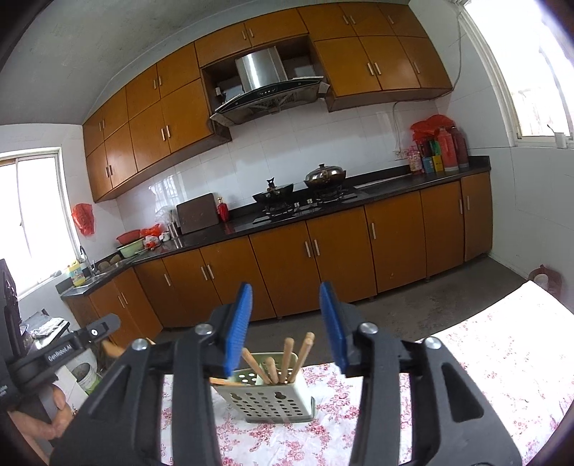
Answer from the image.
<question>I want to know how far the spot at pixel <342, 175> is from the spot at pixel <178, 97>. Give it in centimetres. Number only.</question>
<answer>141.0</answer>
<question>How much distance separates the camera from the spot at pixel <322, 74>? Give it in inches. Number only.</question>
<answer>52.3</answer>
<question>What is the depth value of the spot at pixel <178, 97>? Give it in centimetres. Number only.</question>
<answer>134.6</answer>
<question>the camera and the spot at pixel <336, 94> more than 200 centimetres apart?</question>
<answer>No.</answer>
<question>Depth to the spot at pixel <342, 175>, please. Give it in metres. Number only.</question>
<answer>1.445</answer>
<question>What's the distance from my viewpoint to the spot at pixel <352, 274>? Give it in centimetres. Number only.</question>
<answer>140.5</answer>
